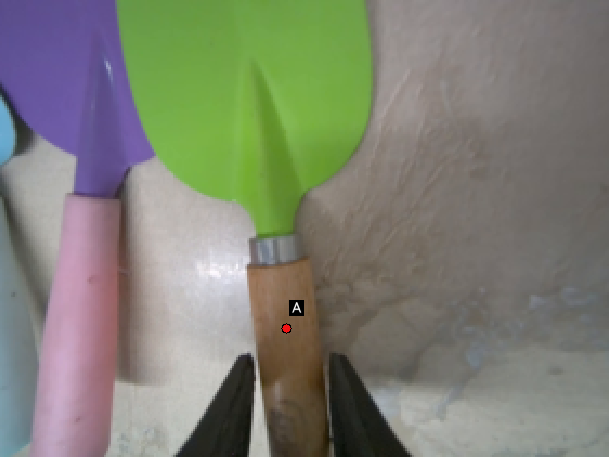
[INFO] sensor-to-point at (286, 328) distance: 81mm
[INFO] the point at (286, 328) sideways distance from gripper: 2mm to the left
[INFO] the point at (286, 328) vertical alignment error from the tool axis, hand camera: 25mm up
